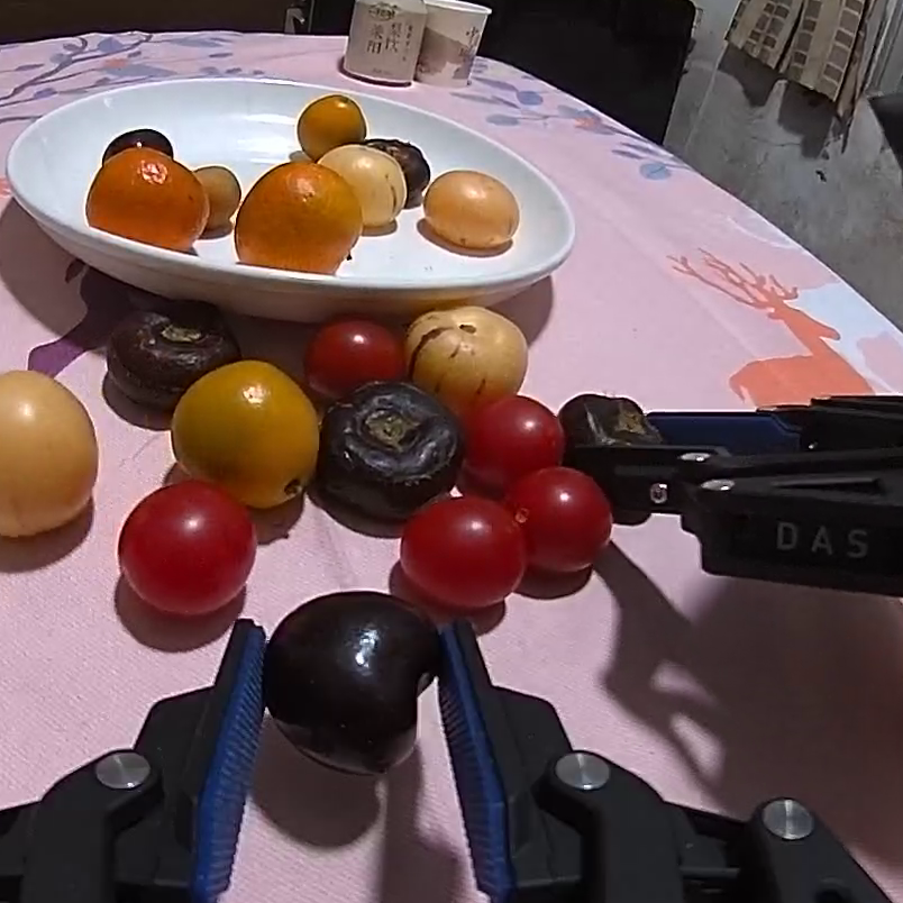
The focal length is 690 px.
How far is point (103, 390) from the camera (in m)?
0.21
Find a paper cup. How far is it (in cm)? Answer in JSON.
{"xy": [456, 23], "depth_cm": 53.0}
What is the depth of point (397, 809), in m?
0.13
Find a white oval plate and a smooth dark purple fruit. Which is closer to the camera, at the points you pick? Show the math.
White oval plate: at (237, 124), depth: about 36.1 cm
Smooth dark purple fruit: at (349, 662), depth: about 11.2 cm
Depths: 11.2 < 36.1
Answer: smooth dark purple fruit
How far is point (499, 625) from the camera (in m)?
0.17
